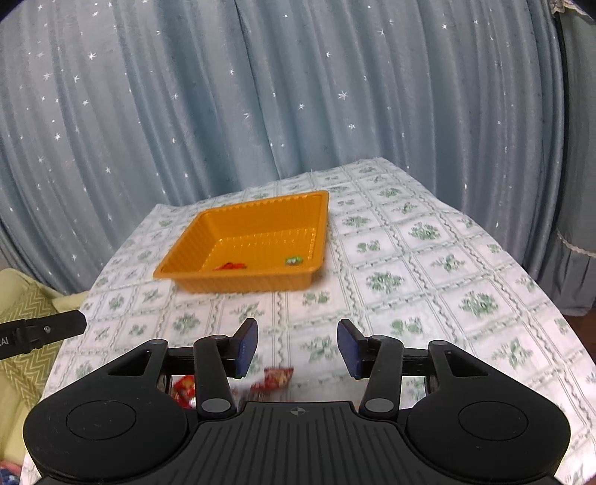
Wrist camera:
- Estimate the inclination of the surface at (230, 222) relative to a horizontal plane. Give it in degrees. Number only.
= 79
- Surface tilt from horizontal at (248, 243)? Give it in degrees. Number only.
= 4
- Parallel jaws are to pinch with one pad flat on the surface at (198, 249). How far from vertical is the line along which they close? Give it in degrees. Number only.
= 75
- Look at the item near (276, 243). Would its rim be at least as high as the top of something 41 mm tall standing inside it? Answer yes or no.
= Yes
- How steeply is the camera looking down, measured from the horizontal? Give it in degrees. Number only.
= 32
